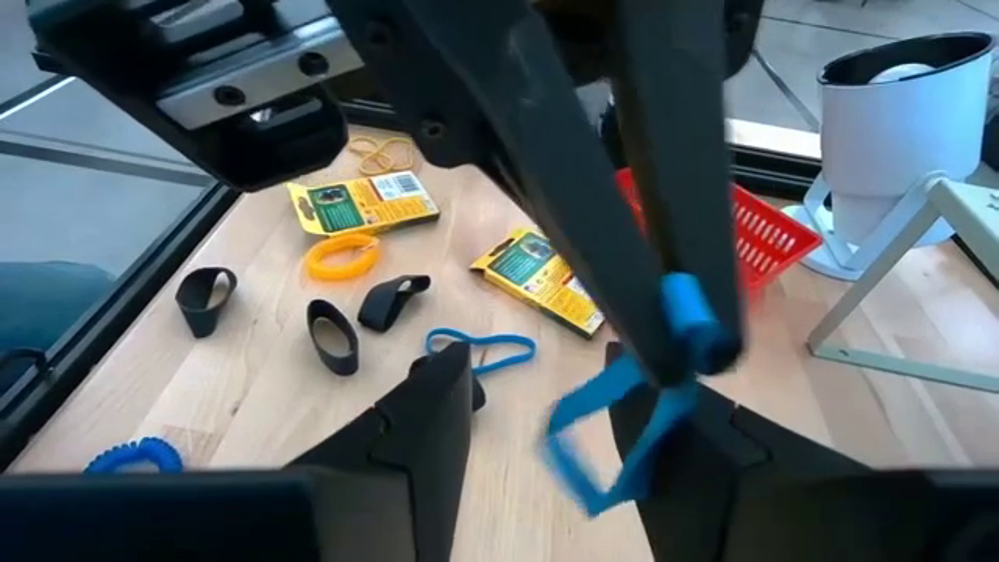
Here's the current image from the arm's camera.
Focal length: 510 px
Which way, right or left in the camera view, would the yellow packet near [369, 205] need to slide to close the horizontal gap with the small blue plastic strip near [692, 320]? right
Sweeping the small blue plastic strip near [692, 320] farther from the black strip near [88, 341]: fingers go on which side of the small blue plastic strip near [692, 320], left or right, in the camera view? left
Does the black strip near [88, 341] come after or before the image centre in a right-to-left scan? after
